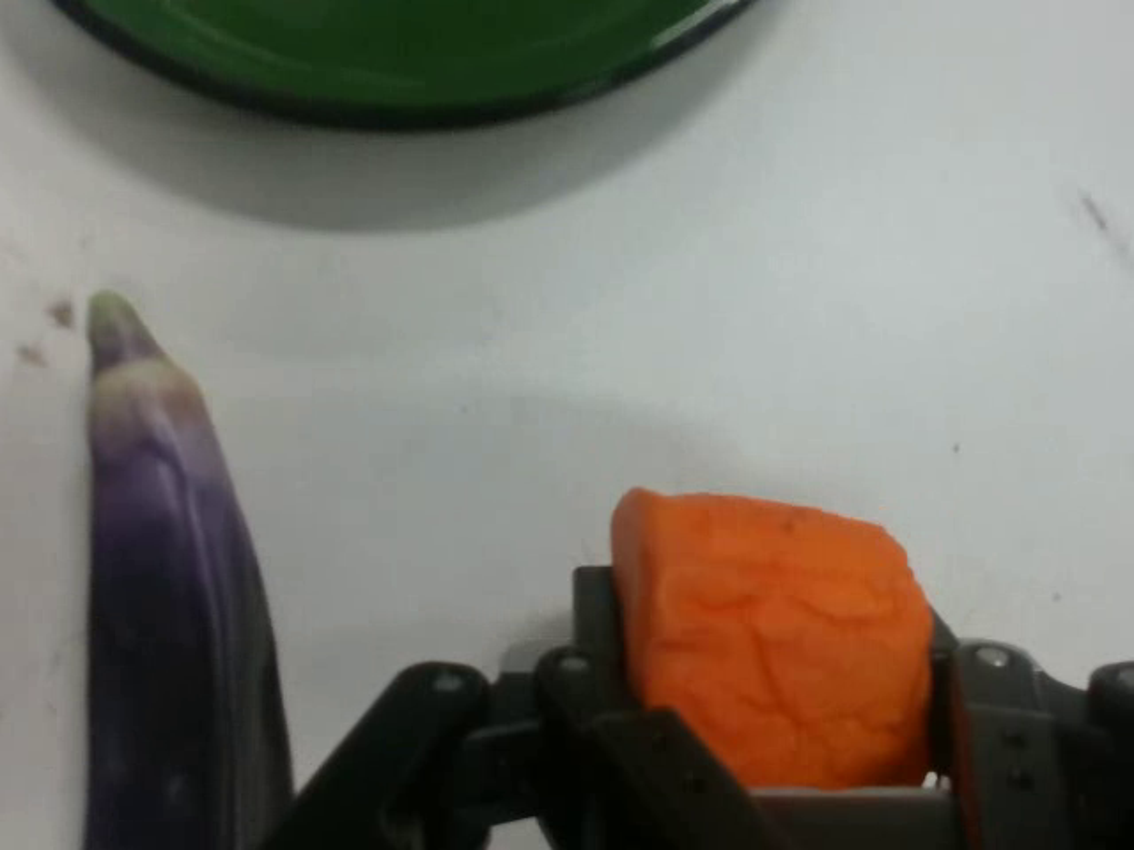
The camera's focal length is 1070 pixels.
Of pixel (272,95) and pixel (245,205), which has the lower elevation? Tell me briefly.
Of pixel (272,95) and pixel (245,205), pixel (245,205) is lower.
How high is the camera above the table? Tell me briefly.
The camera is 24.0 cm above the table.
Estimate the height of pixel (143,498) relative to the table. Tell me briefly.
Measured up from the table, pixel (143,498) is at 3.2 cm.
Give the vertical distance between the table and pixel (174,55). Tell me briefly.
Pixel (174,55) is 2.8 cm above the table.
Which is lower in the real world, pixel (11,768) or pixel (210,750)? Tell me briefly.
The one that's lower is pixel (11,768).
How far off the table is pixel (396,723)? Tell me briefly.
Relative to the table, the height of pixel (396,723) is 11.6 cm.
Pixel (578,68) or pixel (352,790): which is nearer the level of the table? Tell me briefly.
The one that's lower is pixel (578,68).
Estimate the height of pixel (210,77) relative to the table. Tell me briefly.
Relative to the table, the height of pixel (210,77) is 2.6 cm.
